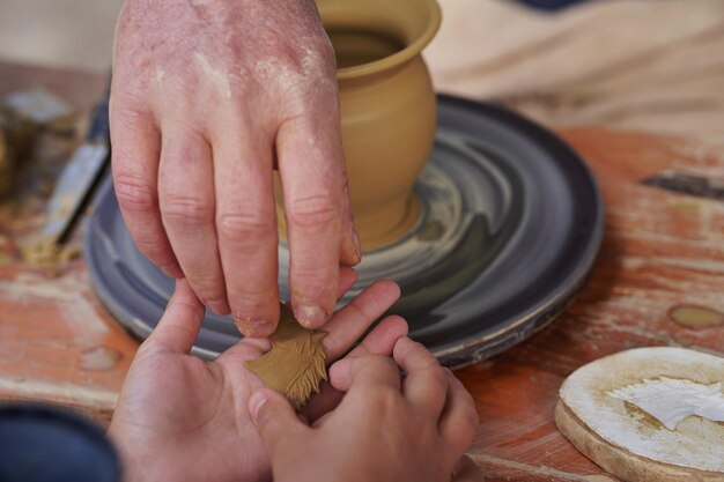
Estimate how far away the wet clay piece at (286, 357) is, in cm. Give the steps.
Edges: (281, 304), (298, 409)
Real size across the line of sight: about 3.9 cm
Size in the image = sqrt((298 - 281)^2 + (409 - 304)^2) = 106 px
Focal length: about 1440 px
Depth = focal length * real size / size in the image = 1440 * 3.9 / 106 = 53.0 cm
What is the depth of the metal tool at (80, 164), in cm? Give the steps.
Edges: (109, 98), (42, 229)
Real size across the line of sight: about 7.3 cm
Size in the image = sqrt((109 - 42)^2 + (229 - 98)^2) = 147 px
Depth = focal length * real size / size in the image = 1440 * 7.3 / 147 = 71.5 cm
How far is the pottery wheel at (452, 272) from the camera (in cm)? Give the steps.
Edges: (112, 317), (599, 187)
Real size across the line of sight: about 22.3 cm
Size in the image = sqrt((599 - 112)^2 + (317 - 187)^2) = 504 px
Depth = focal length * real size / size in the image = 1440 * 22.3 / 504 = 63.7 cm
